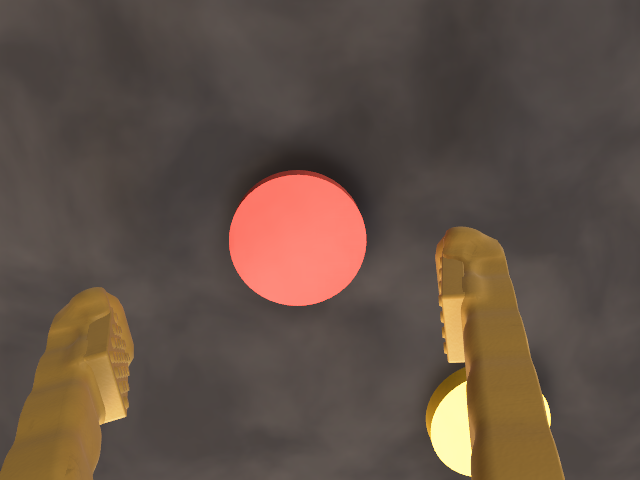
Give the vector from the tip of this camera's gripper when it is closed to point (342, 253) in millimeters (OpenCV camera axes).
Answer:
(18, -12, 15)

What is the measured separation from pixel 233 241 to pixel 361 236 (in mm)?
41

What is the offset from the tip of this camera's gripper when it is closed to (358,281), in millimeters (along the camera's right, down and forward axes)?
(24, -2, 27)

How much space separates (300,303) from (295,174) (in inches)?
1.70

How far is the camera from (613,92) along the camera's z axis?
18.4 centimetres

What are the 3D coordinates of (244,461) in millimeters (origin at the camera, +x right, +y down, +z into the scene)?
(-29, 84, 219)

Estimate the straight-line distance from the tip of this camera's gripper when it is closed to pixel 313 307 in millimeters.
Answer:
31

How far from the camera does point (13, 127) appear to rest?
0.178 metres

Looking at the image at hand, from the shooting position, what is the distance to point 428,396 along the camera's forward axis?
21.4 cm

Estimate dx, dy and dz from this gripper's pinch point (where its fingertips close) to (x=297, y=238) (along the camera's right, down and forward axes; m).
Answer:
(0.004, -0.017, 0.012)

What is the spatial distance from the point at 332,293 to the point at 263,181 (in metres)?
0.043

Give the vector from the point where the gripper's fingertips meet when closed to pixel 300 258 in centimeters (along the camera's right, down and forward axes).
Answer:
(0.5, -1.1, 1.5)

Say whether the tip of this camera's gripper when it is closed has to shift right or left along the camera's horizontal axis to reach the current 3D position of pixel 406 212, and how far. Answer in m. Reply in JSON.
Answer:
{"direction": "right", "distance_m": 0.040}

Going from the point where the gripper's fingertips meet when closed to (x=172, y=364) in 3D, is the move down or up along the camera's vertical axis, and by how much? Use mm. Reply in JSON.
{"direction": "down", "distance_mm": 28}

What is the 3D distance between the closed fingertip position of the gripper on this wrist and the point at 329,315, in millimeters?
35

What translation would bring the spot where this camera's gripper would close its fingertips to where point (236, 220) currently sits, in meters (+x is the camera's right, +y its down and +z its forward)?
(-0.015, -0.023, 0.010)

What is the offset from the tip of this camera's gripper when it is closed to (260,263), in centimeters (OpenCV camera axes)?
(-0.8, -0.9, 1.4)

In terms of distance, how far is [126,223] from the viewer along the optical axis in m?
0.189

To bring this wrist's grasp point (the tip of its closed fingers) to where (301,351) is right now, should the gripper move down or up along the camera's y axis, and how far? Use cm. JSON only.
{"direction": "down", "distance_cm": 2.3}

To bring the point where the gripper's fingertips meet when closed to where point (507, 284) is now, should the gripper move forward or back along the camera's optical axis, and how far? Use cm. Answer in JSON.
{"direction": "back", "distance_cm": 3.7}
